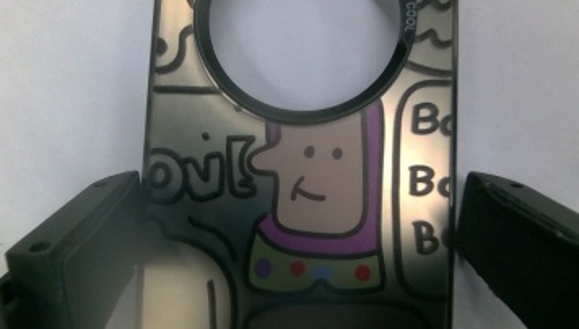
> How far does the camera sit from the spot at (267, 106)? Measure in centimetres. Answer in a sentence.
Looking through the camera, the spot at (267, 106) is about 7.9 centimetres away.
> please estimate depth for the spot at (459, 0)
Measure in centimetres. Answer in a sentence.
In this image, the depth of the spot at (459, 0) is roughly 10.1 centimetres.
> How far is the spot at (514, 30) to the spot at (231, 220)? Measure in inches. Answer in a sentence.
Going straight from the spot at (514, 30) to the spot at (231, 220) covers 3.6 inches.
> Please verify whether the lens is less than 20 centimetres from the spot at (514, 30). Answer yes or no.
yes
